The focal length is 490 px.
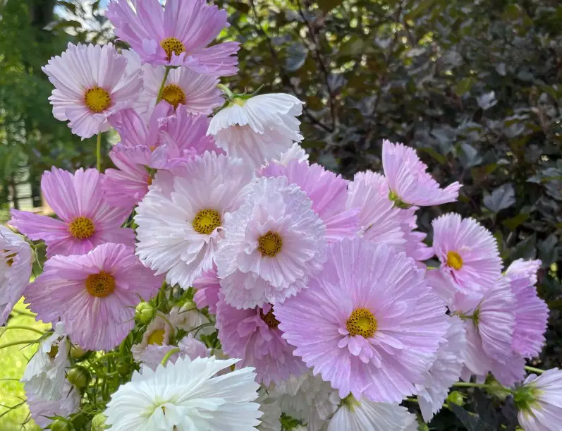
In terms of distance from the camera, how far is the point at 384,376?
251 millimetres

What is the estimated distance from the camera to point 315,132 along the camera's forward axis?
93cm

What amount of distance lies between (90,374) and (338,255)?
19cm

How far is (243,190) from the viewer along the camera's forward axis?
27 centimetres

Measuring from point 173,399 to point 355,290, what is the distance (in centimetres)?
11

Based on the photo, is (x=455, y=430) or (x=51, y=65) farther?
(x=455, y=430)

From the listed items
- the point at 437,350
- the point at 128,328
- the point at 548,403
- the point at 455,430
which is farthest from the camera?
the point at 455,430

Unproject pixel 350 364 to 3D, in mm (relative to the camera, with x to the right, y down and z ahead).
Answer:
(35, 76, 252)

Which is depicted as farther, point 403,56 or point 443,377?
point 403,56

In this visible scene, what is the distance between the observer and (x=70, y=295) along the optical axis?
29cm

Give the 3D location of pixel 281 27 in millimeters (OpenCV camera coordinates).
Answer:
(0, -407, 1073)

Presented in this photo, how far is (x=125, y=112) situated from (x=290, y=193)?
0.13 metres

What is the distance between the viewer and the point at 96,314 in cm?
30

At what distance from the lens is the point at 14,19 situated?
1.60 meters

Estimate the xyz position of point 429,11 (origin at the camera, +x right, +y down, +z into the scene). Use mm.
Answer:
(355, -487, 1181)

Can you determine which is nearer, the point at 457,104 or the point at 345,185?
the point at 345,185

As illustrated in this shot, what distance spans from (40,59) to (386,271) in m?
1.87

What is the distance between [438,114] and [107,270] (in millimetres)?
809

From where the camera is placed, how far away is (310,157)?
35.2 inches

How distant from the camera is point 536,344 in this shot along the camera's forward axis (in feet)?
1.23

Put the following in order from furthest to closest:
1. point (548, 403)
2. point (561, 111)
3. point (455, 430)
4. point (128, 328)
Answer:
point (561, 111) > point (455, 430) > point (548, 403) > point (128, 328)

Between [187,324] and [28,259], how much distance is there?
11 centimetres

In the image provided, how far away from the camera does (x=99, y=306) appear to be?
0.97ft
